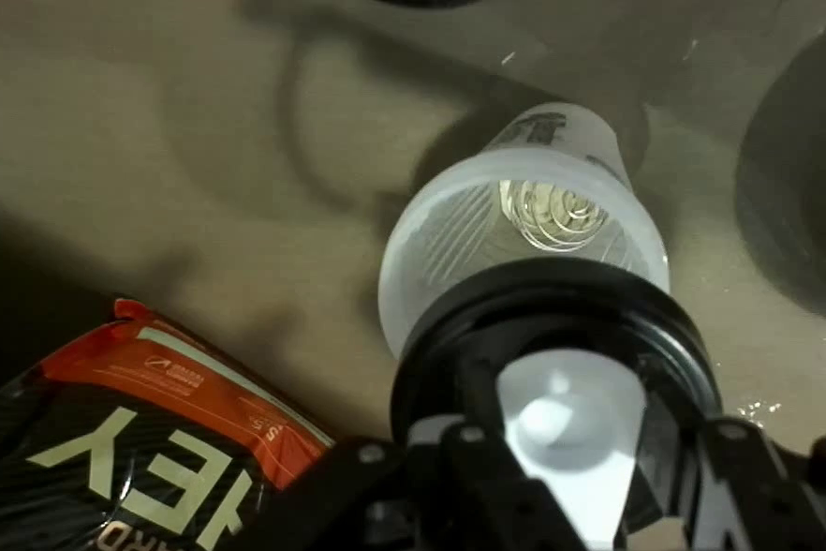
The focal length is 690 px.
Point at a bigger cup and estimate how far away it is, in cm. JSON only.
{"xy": [535, 200], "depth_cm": 35.1}
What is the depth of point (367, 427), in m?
0.49
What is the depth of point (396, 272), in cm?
21.6
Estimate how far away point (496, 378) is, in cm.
17.0
